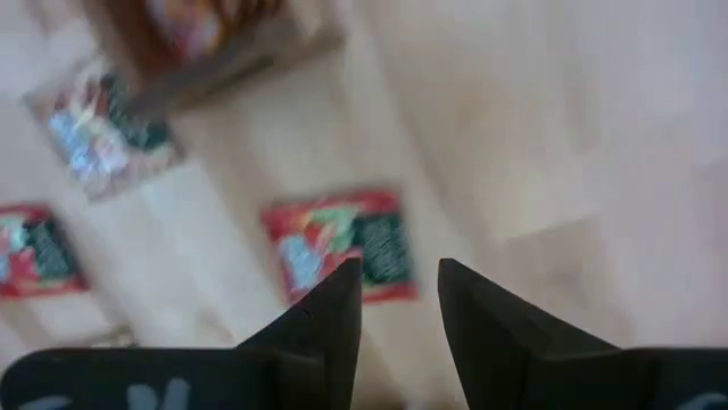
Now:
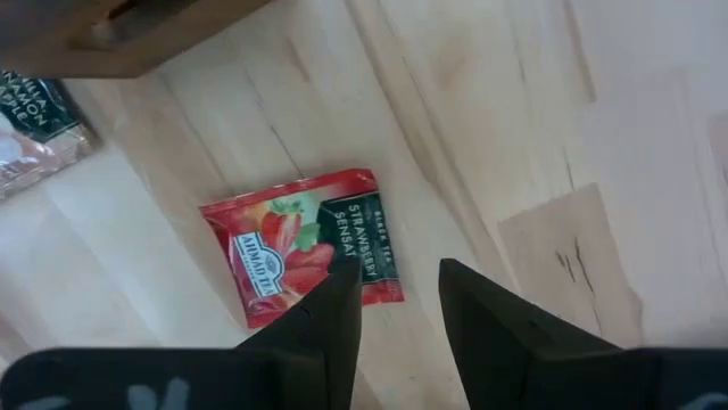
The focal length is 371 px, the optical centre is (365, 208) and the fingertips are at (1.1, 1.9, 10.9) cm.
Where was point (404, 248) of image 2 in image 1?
[419, 257]
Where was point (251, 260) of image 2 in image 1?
[295, 257]
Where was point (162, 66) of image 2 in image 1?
[234, 101]
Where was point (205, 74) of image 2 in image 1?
[267, 110]
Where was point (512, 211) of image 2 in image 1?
[514, 232]
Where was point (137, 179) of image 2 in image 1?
[211, 186]
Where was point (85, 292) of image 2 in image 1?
[167, 272]
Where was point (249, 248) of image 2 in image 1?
[294, 248]
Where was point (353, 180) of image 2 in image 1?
[379, 200]
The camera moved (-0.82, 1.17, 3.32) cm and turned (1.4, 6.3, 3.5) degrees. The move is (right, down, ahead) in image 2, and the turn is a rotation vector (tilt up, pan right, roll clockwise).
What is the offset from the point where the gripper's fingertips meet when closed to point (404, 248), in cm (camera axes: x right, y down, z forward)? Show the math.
In image 1: (419, 257)
Lens distortion: small
With the camera's turn undone = (419, 257) rotated by (-1.4, -6.3, -3.5) degrees = (381, 264)
Parallax in x = 381 - 404 = -23 px
Pixels from centre = 381 - 365 = 16 px
Depth = (focal length × move right - pixels from centre × move ahead) / parallax = (371 × (-0.82) - 16 × 3.32) / (-23) = (-304.22 - 53.12) / (-23) = -357.34 / (-23) = 15.5 cm
Right of the camera = (x - centre x) × depth / focal length = (404 - 365) × 15.5 / 371 = 1.6 cm
Down from the camera = (y - centre y) × depth / focal length = (248 - 208) × 15.5 / 371 = 1.7 cm
Offset = (right, down, depth) - fingertips = (1.6, 1.7, 15.5) - (1.1, 1.9, 10.9) = (0.5, -0.2, 4.6) cm
Would the fingertips close on that exact spot? no
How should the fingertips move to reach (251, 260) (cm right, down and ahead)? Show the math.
In image 1: (295, 257)
Lens distortion: small
With the camera's turn undone = (295, 257) rotated by (-1.4, -6.3, -3.5) degrees = (255, 273)
Parallax in y = 273 - 260 = 13 px
Pixels from centre = 273 - 208 = 65 px
Depth = (focal length × move down - pixels from centre × move ahead) / parallax = (371 × 1.17 - 65 × 3.32) / 13 = (434.07 - 215.8) / 13 = 218.27 / 13 = 16.8 cm
Right of the camera = (x - centre x) × depth / focal length = (251 - 365) × 16.8 / 371 = -5.2 cm
Down from the camera = (y - centre y) × depth / focal length = (260 - 208) × 16.8 / 371 = 2.4 cm
Offset = (right, down, depth) - fingertips = (-5.2, 2.4, 16.8) - (1.1, 1.9, 10.9) = (-6.3, 0.5, 5.9) cm
Would the fingertips close on that exact spot? no
